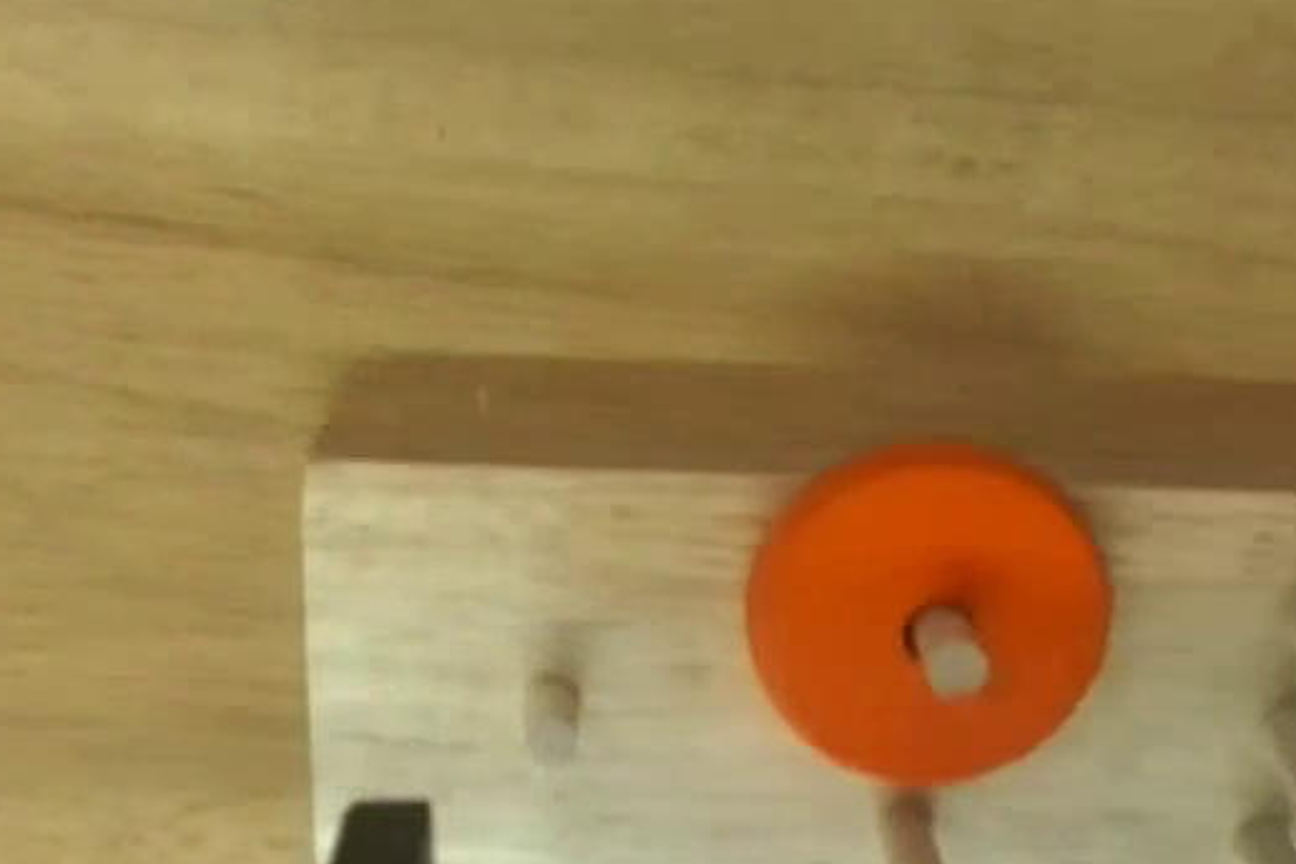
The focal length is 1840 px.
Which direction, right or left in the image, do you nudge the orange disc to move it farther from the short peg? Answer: Right
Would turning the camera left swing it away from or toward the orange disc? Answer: Away from
